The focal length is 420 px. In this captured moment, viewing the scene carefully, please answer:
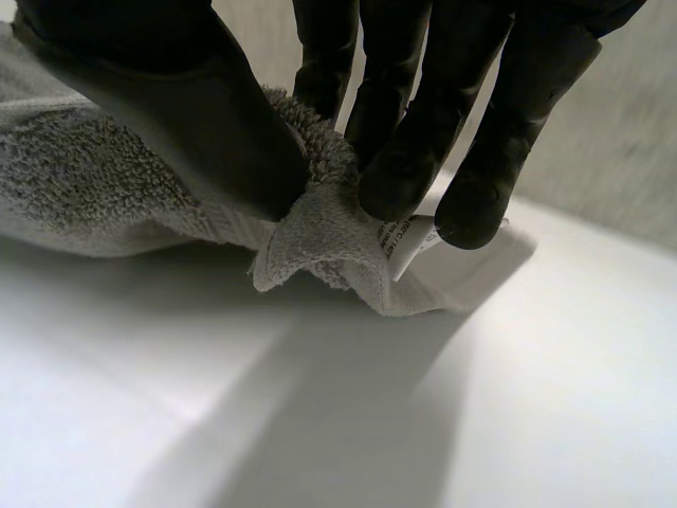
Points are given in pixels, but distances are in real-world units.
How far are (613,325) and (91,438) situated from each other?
0.345m

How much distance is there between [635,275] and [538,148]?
0.219 metres

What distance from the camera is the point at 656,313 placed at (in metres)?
0.349

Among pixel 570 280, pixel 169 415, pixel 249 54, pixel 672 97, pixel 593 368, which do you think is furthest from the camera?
pixel 249 54

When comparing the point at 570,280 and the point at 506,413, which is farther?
the point at 570,280

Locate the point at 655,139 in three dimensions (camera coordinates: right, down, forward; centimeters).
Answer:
(39.7, -13.8, 51.0)

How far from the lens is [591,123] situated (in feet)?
1.741

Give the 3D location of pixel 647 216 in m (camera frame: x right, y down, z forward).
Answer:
(0.412, -0.045, 0.543)

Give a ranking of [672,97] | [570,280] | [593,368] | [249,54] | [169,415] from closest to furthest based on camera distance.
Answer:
[169,415] < [593,368] < [570,280] < [672,97] < [249,54]

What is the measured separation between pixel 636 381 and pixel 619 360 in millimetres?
20

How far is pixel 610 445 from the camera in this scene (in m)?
0.214

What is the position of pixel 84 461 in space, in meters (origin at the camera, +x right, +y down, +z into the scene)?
(-0.103, 0.087, 0.169)

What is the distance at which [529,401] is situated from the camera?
236 millimetres

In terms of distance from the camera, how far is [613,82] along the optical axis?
507mm

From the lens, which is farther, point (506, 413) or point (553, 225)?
point (553, 225)

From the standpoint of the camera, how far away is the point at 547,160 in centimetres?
56.7

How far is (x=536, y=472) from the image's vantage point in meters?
0.198

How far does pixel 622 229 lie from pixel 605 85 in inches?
7.48

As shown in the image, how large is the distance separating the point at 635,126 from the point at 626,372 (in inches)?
15.28

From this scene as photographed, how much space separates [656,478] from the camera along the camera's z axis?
20.0cm

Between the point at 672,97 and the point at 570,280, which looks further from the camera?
the point at 672,97

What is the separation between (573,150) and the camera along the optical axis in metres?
0.550

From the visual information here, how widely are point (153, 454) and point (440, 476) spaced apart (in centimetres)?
12.8
